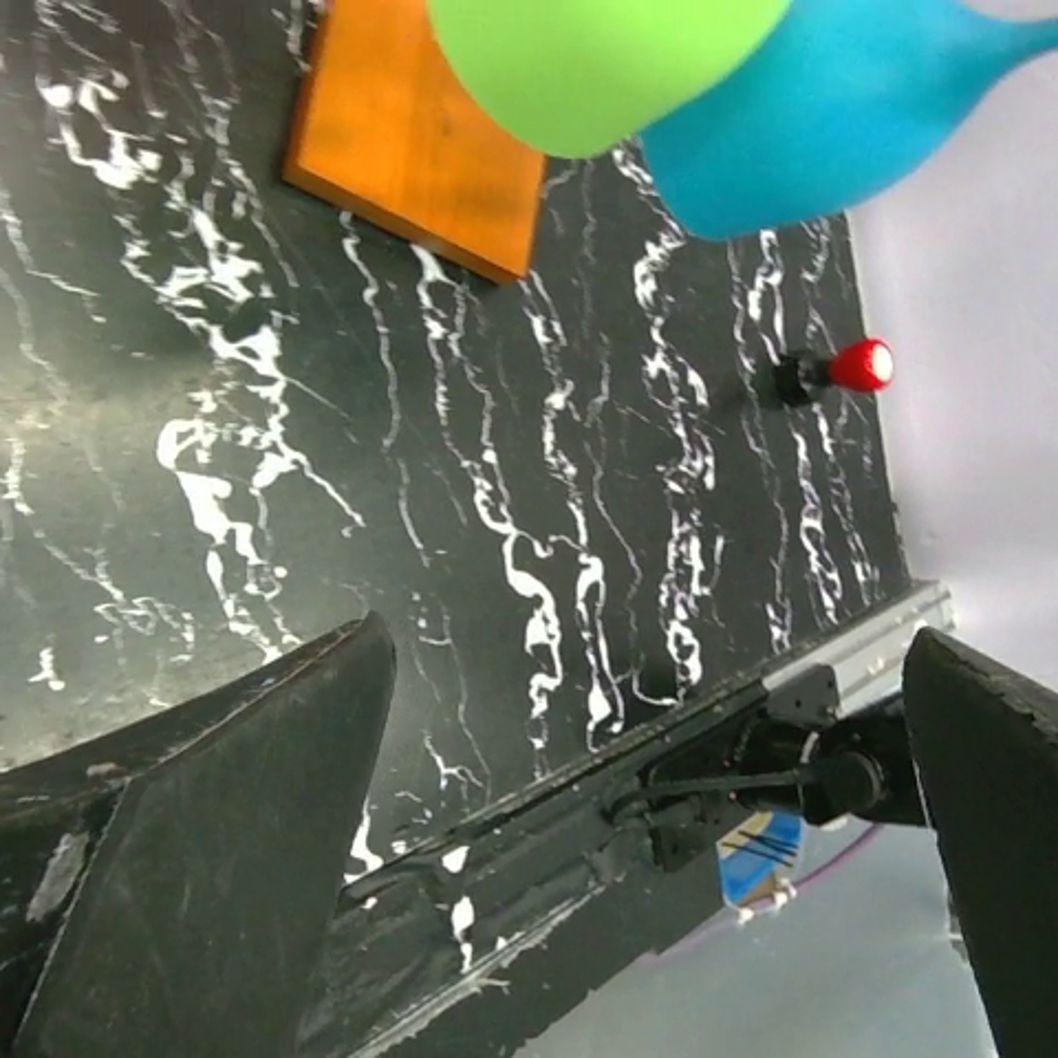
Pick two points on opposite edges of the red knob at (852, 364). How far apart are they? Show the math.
Real span ~ 4.3 cm
Edge pixels: (829, 364), (893, 364)
Span in pixels = 893 - 829 = 64 px
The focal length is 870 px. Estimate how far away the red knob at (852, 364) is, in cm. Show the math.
Distance = focal length * real span / span in pixels = 870 * 4.3 / 64 = 58.5 cm
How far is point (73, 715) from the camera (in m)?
0.318
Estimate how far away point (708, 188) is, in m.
0.299
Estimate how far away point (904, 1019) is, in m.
0.717
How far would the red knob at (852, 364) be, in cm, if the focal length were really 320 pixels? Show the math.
Distance = focal length * real span / span in pixels = 320 * 4.3 / 64 = 21.5 cm
